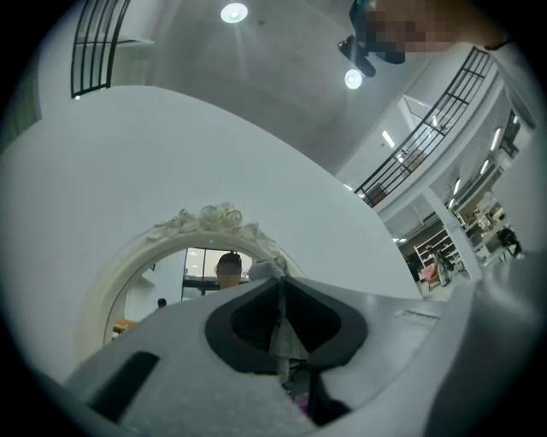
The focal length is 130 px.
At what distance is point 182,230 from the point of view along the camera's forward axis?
9.43 inches

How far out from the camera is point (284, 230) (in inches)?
15.51

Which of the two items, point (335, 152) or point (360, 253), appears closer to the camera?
point (360, 253)

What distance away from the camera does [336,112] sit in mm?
3207

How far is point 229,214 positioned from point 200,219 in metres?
0.068

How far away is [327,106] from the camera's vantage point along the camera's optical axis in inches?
121.62

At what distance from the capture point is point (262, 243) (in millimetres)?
317

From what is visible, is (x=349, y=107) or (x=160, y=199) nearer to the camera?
(x=160, y=199)

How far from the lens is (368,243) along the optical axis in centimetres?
69.1

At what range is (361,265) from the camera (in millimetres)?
496

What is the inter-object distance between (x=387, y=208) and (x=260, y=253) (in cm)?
345.6

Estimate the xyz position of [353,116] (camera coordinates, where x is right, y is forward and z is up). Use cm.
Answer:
(249.8, 319.9, 326.3)

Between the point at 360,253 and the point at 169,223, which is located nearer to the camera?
the point at 169,223

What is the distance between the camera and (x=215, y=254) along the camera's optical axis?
290 mm

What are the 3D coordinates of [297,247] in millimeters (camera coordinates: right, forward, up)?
(64, 375, -93)

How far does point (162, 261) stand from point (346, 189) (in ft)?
4.783

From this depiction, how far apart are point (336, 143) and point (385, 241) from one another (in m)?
4.143

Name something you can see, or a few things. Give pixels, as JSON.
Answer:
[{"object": "cloth", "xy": [280, 335]}, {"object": "mirror", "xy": [175, 273]}]
